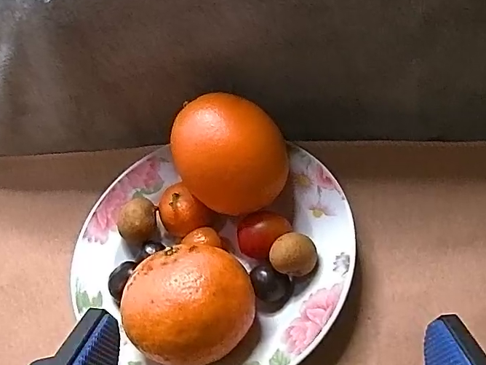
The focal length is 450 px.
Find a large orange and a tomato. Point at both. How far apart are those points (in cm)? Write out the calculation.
Large orange: pixel (230, 157), depth ≈ 24.5 cm
Tomato: pixel (259, 229), depth ≈ 26.6 cm
Difference in the image plane ≈ 4.4 cm
Depth difference = 26.6 - 24.5 = 2.1 cm
Total distance = √(difference in the image plane² + depth difference²) = √(4.4² + 2.1²) = 4.9 cm
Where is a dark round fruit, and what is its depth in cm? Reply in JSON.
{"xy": [271, 285], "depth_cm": 25.3}
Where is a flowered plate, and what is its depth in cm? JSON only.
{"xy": [284, 337], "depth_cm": 23.4}
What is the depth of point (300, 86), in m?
0.271
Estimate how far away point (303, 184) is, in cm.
28.3
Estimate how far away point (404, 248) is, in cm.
26.5
